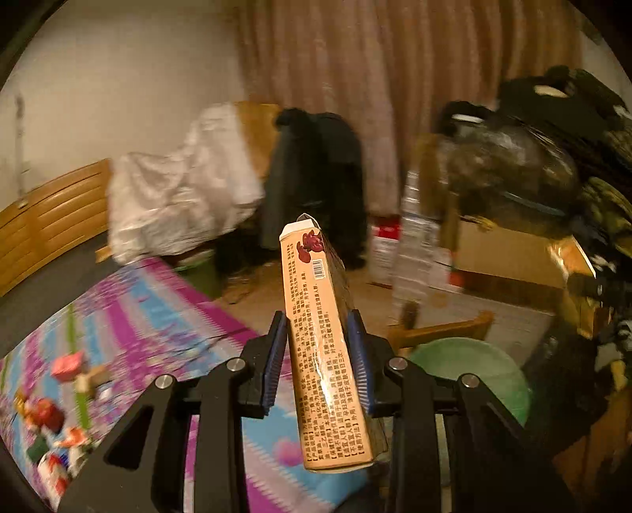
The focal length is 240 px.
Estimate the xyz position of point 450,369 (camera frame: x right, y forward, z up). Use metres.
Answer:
(0.261, 0.391, -0.215)

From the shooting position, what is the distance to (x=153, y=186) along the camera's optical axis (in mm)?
1119

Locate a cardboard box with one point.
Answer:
(510,257)

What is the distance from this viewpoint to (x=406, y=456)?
42 millimetres

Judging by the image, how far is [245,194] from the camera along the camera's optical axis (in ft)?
4.339

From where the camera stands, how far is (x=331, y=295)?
0.396 ft

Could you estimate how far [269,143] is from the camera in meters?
1.422

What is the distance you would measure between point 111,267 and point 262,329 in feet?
2.706

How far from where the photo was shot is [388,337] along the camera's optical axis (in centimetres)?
41.7

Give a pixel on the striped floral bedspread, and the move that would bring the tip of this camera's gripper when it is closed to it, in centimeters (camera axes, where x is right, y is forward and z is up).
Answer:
[158, 328], offset (-37.8, 33.5, -12.5)

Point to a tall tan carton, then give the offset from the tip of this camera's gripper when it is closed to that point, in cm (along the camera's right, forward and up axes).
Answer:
[322, 339], offset (0.2, -2.5, -0.1)

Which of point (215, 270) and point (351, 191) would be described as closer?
point (351, 191)

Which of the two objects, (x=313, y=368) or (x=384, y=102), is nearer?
(x=313, y=368)

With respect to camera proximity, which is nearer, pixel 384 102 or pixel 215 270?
pixel 384 102

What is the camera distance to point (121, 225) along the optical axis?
0.972m

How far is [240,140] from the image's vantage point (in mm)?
1356

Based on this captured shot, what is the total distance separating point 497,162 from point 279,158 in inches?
37.03

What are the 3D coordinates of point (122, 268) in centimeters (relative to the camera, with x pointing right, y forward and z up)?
(-82.7, 77.4, -3.4)

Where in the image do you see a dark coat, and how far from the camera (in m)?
[316, 178], 1.124 m

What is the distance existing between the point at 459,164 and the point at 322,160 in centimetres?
70.6

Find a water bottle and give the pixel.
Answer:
(415,245)

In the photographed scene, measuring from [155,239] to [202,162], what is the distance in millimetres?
665
